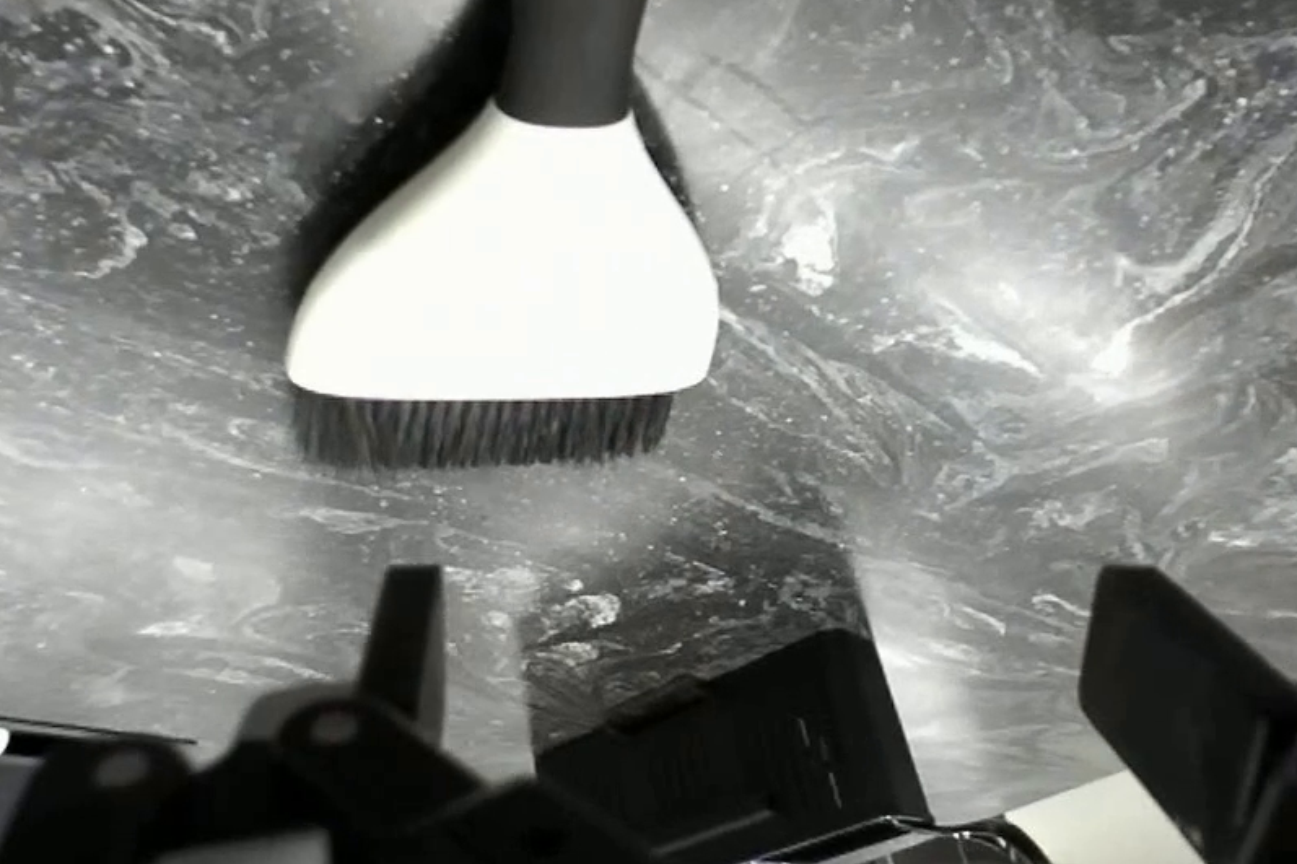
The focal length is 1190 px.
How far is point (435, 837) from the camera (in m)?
0.09
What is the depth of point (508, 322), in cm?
38.5
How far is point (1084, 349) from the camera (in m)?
0.49
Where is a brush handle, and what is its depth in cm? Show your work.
Pixel: (573, 39)
Opposite edges: (512, 1), (644, 9)
Size in the image = √((644 − 512)² + (9 − 1)²) = 132 px
Real size ≈ 3.3 cm
Distance from the camera = focal length × real size / size in the image = 1190 × 3.3 / 132 = 29.8 cm
